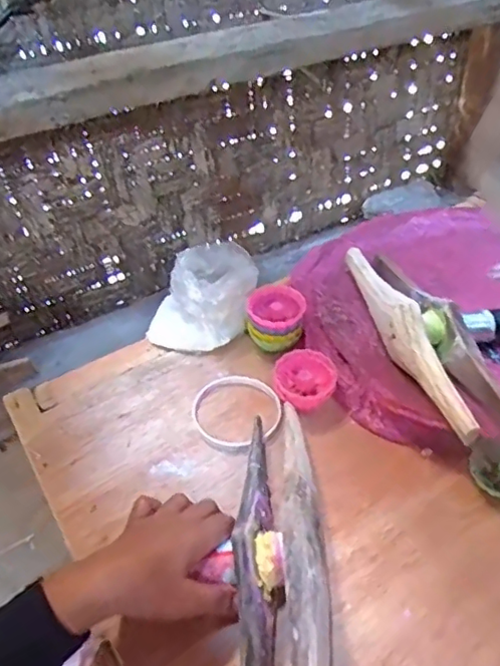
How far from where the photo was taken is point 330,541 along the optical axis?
1.656 ft

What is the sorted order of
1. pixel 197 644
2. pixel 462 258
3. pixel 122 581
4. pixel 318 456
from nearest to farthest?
pixel 122 581 → pixel 197 644 → pixel 318 456 → pixel 462 258

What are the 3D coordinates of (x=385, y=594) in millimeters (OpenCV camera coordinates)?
(108, 210, 470)

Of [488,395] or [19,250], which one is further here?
[19,250]

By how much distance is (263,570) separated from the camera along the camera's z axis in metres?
0.434

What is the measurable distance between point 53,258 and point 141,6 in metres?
0.342

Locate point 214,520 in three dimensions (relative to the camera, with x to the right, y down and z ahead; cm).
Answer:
(-2.9, 15.2, 47.6)

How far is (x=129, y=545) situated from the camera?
0.434m

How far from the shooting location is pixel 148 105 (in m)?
0.757

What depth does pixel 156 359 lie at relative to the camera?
0.670 meters

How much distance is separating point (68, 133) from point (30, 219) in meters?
0.126

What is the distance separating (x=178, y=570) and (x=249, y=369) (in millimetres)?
273

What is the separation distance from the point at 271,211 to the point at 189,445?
49.9 centimetres

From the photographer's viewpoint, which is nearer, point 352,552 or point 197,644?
point 197,644

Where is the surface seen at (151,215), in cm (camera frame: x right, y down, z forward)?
(-14.4, -17.2, 86.3)

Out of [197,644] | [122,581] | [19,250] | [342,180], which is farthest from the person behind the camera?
[342,180]

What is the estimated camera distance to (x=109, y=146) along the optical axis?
2.590ft

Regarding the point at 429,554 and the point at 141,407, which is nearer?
the point at 429,554

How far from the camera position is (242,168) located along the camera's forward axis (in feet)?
2.897

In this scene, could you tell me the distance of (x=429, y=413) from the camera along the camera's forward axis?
1.786 feet

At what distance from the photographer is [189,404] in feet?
2.014

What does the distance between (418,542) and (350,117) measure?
675 mm

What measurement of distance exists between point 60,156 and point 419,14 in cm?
50.7
